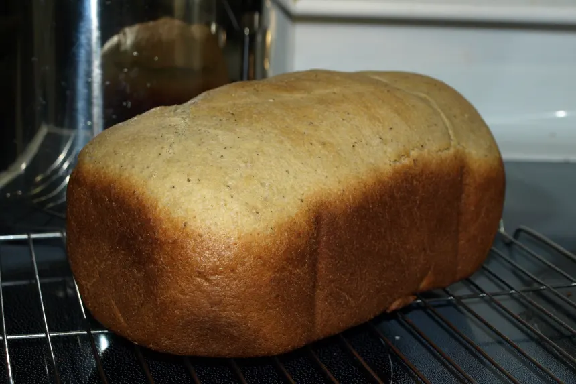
For a two-finger grasp, how wide is the loaf of bread at column 281, row 211, in cm? A rough figure will do. Leave out the unit. 12
Longest side of the loaf of bread at column 281, row 211 — how long, in cm? A rough figure will do. Leave out the unit. 20
From where this photo was taken, how far away is the loaf of bread at column 281, row 211, in cm? A rough figure will do. Leave out the unit. 44
